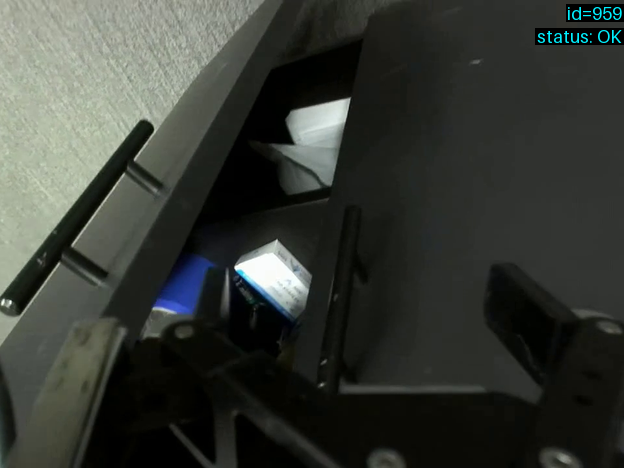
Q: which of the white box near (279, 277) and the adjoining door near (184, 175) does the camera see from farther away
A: I'd go with the white box.
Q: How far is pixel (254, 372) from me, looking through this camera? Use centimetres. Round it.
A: Its depth is about 9cm.
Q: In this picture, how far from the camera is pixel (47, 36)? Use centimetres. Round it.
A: Depth: 95cm.
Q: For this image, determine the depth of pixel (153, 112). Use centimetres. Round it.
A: About 103cm.
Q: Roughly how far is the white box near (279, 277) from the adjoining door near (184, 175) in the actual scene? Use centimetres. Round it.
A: Roughly 26cm in a straight line.
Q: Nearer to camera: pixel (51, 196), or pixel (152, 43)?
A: Pixel (152, 43) sits closer.
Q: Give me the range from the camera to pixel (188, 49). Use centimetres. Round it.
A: Pixel (188, 49) sits about 92cm away.
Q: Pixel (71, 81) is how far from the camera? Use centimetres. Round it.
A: Somewhere near 101cm.
